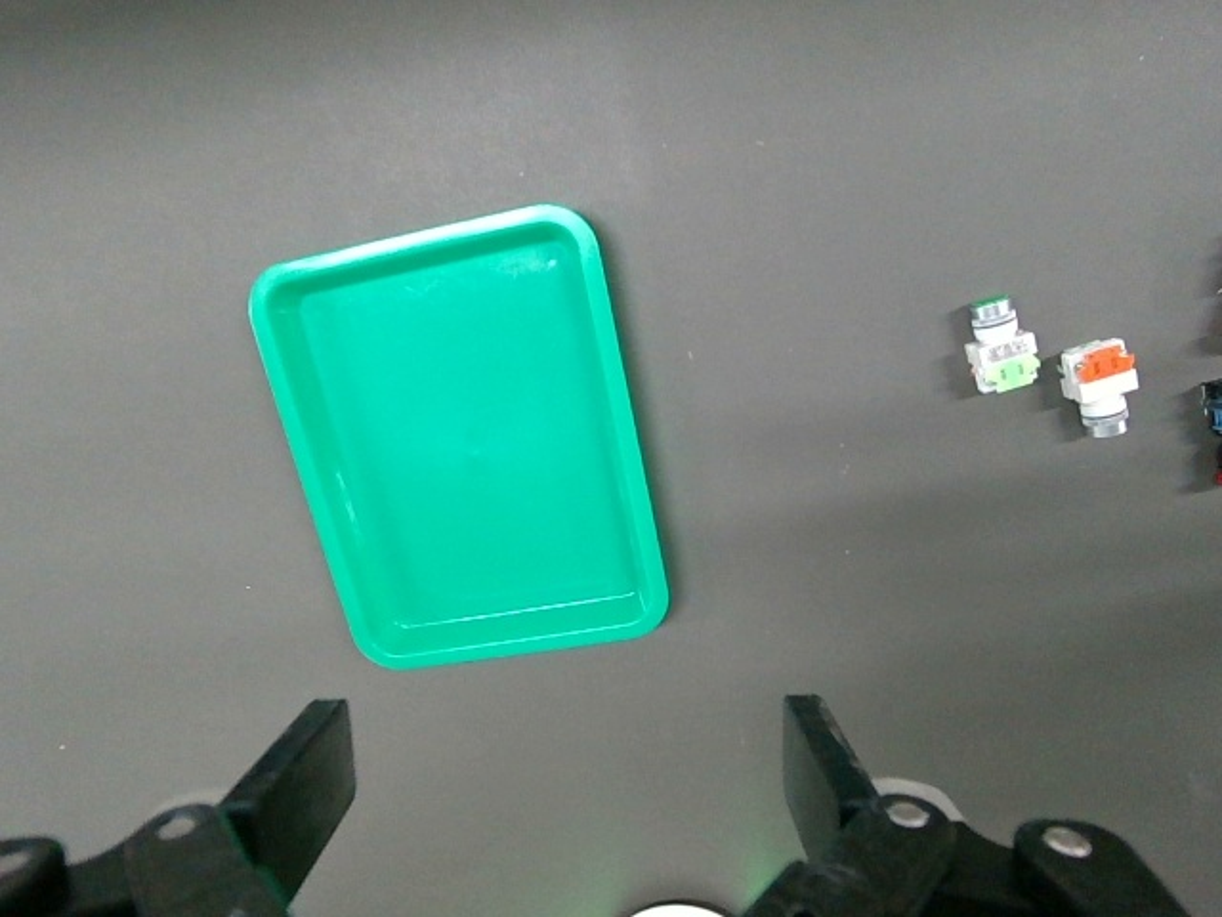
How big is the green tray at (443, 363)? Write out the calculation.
Physical size ≈ 32.8 cm
Edge pixels: (413, 234), (507, 654)
Size in pixels = √((507 − 413)² + (654 − 234)²) = 430 px
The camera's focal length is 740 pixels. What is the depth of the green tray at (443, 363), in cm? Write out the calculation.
Depth = focal length × physical size / size in pixels = 740 × 32.8 / 430 = 56.4 cm
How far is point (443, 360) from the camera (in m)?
0.562
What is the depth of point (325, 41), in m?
0.511
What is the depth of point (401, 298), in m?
0.553
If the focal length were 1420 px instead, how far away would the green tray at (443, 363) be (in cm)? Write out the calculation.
Depth = focal length × physical size / size in pixels = 1420 × 32.8 / 430 = 108.3 cm
